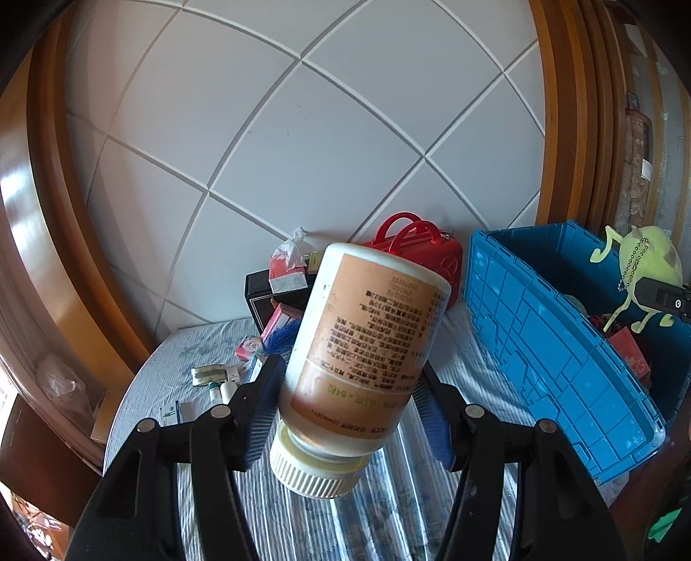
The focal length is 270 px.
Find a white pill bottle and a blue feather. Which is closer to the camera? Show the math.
White pill bottle: pixel (363, 358), depth ≈ 8.0 cm
Blue feather: pixel (277, 341), depth ≈ 62.9 cm
Compare the depths: 8.0 < 62.9
Closer: white pill bottle
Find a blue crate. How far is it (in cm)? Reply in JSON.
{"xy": [557, 350], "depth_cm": 32.0}
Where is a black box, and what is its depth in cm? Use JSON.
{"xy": [268, 298], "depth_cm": 65.2}
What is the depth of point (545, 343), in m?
0.351
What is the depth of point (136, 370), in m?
0.766
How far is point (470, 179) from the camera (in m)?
0.688
